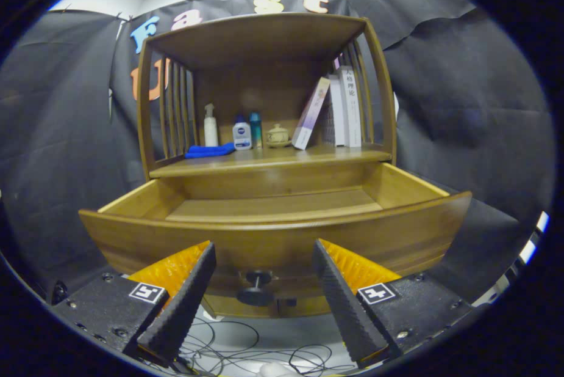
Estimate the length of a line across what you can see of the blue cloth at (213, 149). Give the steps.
Actual size ≈ 15.9 cm
Endpoints: (187, 152), (234, 148)
Size in pixels = √((234 − 187)² + (152 − 148)²) = 47 px
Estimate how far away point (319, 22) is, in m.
0.36
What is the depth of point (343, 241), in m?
0.16
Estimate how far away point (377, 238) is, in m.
0.16
